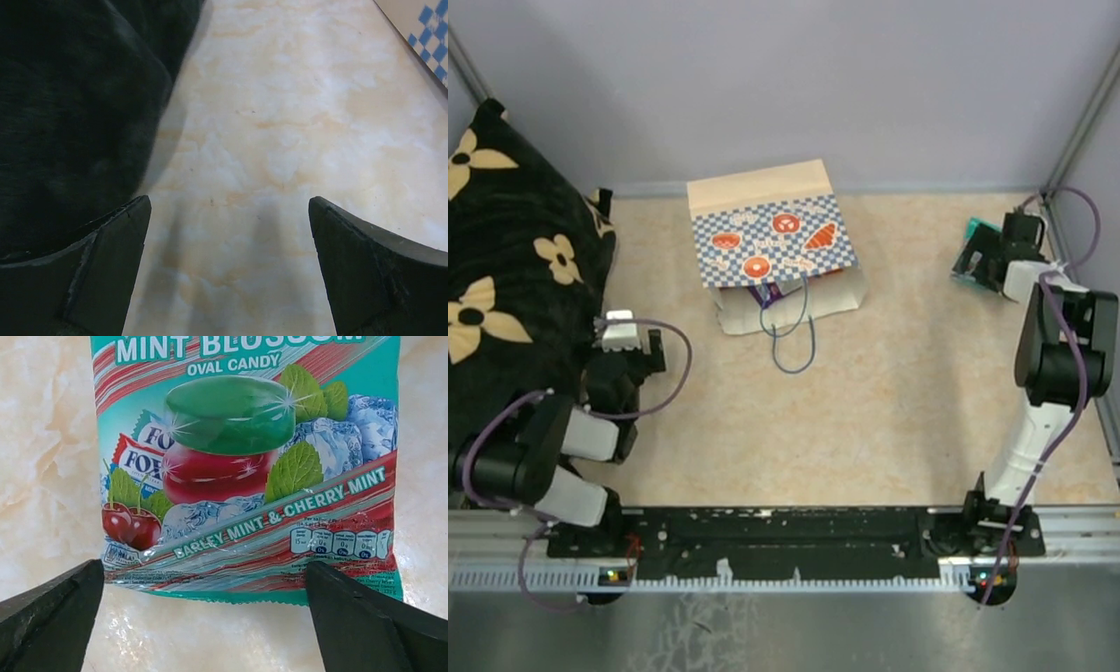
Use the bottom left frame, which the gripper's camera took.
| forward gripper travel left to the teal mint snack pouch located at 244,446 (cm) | 2.6 |
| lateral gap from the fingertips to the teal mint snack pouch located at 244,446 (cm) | right 1.6 |
